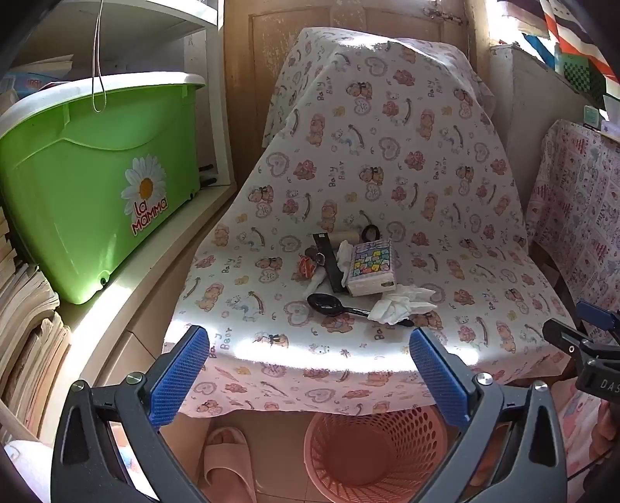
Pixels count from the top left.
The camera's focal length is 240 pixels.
depth from camera for the spot at (128,303)

23.7 cm.

What's the camera's distance to the spot at (255,286)?

28.7 cm.

I want to know how far the spot at (402,122) is from the camera.

28.7 cm.

Say how far the spot at (402,122) is from the spot at (255,313).

32.5 cm.

Estimate the distance that separates the spot at (426,254) and the spot at (128,303).

42.7 cm.

